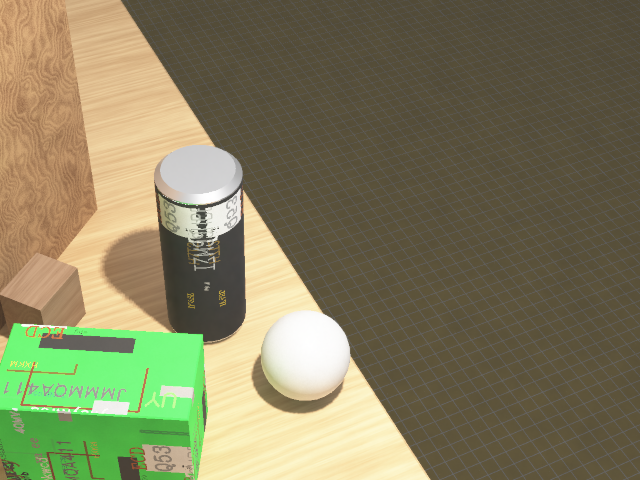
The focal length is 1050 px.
Before the grasp: does the ball seen at (305, 355) fit within a 31 mm grip aperture?
no
I'm wondering how far the block seen at (44, 294) is from the ball seen at (305, 355). Use millimetres. Digits only.
174
